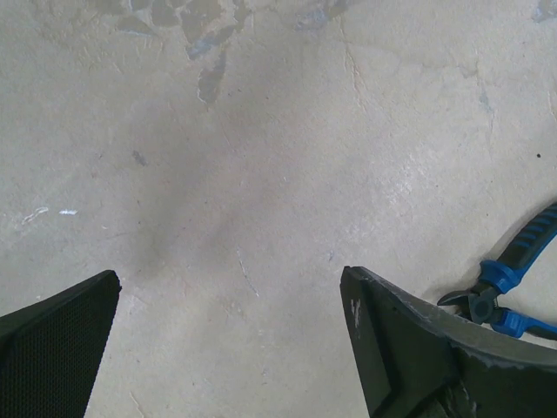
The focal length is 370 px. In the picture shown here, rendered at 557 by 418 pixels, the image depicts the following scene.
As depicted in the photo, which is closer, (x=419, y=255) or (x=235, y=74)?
(x=235, y=74)

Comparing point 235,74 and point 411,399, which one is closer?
point 411,399

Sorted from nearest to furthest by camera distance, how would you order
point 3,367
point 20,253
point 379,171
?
point 3,367 → point 20,253 → point 379,171

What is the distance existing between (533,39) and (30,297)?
37.5 centimetres

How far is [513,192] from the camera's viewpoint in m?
0.278

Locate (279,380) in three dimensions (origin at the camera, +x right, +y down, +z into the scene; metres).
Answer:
(0.000, 0.115, 0.251)

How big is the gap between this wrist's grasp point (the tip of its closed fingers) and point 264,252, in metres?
0.096

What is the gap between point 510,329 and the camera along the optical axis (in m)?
0.262

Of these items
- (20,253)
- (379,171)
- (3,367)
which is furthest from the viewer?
(379,171)

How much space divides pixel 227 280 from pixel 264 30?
15.9 centimetres

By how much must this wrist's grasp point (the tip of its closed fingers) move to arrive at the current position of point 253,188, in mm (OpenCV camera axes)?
(1, -38, 91)

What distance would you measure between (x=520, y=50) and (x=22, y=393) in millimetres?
333

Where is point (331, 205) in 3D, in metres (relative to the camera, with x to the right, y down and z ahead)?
(0.034, -0.003, 0.250)

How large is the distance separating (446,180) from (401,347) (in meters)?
0.199

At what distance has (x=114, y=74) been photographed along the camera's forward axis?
216mm

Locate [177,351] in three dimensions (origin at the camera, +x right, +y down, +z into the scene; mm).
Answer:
(-65, 92, 235)

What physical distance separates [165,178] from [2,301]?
12.2cm

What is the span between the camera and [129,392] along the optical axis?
23.1 centimetres

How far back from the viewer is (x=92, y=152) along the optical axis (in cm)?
21.7

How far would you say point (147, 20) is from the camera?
0.716ft

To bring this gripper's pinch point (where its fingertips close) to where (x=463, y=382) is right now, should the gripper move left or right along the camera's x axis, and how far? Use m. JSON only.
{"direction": "right", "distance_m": 0.051}

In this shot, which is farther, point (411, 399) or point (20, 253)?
point (20, 253)

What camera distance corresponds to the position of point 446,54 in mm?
260

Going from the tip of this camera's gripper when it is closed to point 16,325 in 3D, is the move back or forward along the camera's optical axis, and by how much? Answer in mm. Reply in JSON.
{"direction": "back", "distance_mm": 66}

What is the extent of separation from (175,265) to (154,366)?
0.219 ft

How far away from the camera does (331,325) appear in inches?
10.07

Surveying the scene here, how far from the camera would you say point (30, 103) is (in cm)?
20.7
